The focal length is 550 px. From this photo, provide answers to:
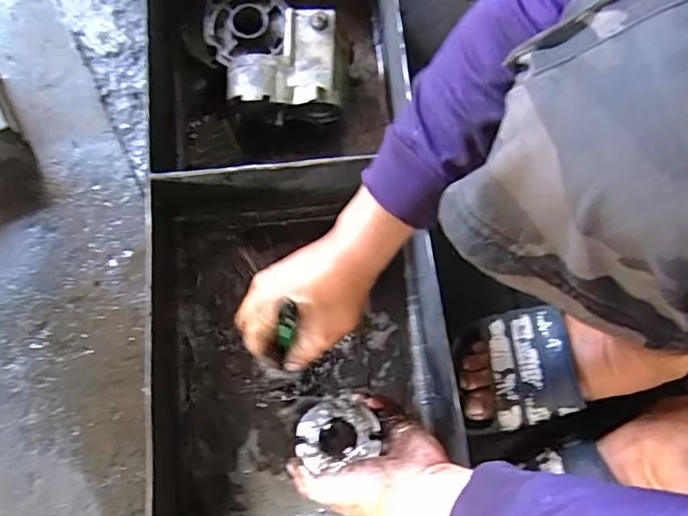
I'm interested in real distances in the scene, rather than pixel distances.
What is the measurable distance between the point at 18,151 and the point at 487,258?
59.1 centimetres

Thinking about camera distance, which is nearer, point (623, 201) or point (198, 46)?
point (623, 201)

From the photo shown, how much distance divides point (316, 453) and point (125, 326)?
0.273 metres

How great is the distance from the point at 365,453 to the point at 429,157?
25.5 cm

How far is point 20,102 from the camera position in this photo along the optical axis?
673mm

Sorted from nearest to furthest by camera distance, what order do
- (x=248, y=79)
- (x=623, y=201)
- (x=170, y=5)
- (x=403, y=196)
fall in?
(x=623, y=201) < (x=403, y=196) < (x=248, y=79) < (x=170, y=5)

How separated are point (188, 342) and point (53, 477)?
201 millimetres

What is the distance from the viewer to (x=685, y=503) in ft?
1.000

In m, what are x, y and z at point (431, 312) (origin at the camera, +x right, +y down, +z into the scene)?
(0.081, 0.052, 0.534)

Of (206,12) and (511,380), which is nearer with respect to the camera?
(511,380)

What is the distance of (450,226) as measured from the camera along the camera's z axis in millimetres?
292

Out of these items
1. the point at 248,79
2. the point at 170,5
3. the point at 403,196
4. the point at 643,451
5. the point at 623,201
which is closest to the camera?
the point at 623,201

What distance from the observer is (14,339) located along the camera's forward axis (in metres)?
0.588

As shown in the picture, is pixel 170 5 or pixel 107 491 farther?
pixel 170 5

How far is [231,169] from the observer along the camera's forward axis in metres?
0.526

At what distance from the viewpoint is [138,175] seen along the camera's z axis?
0.658 metres

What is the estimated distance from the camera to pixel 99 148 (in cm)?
66.1

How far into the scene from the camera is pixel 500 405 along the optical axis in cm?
56.5

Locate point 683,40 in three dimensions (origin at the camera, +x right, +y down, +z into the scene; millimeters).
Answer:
(118, -76, 209)

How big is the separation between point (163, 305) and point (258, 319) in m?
0.197

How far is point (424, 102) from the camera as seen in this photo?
0.392m

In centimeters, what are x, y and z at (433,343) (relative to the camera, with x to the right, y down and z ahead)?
(8.3, 8.4, 53.9)

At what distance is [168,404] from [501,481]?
348 mm
